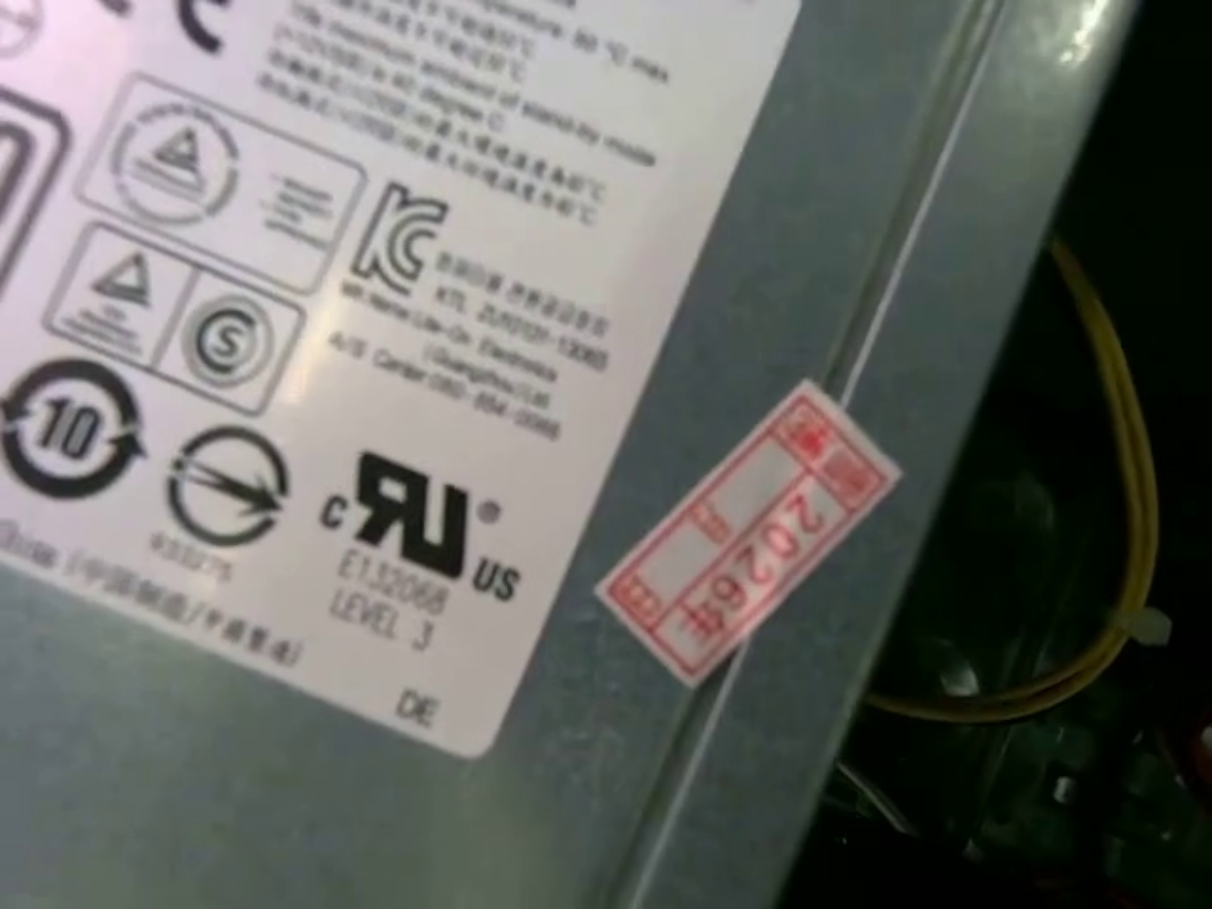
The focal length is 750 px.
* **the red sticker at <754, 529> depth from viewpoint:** 3.7 cm
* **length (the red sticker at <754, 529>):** 1.5 cm
